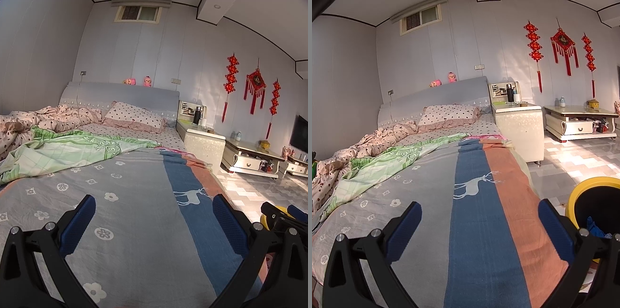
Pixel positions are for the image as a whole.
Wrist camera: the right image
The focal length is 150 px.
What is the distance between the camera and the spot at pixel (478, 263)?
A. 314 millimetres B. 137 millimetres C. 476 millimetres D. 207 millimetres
D
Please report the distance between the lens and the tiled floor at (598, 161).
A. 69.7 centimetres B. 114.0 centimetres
B
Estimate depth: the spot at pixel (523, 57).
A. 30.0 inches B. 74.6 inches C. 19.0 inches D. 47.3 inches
B
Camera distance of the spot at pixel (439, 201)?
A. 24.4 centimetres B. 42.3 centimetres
B
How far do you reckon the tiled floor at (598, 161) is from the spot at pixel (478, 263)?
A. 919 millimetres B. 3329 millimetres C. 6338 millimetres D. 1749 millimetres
D
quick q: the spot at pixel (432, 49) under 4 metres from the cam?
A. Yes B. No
A
